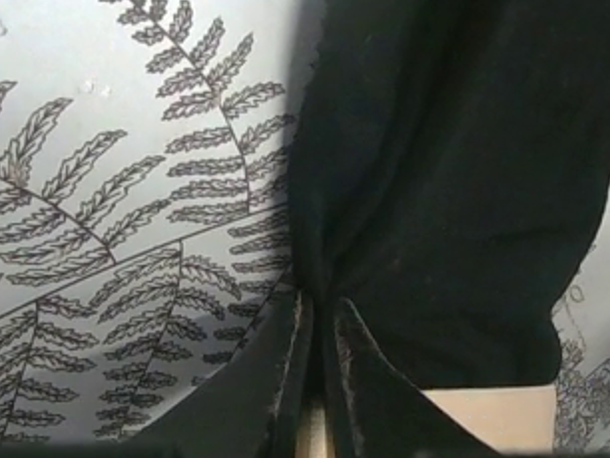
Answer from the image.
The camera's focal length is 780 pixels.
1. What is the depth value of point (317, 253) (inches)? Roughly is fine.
5
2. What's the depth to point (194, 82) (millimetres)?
118
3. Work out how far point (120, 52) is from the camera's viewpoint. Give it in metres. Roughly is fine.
0.11
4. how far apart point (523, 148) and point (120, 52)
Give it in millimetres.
78
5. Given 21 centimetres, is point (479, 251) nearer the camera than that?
yes
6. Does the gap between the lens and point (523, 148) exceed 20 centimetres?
no
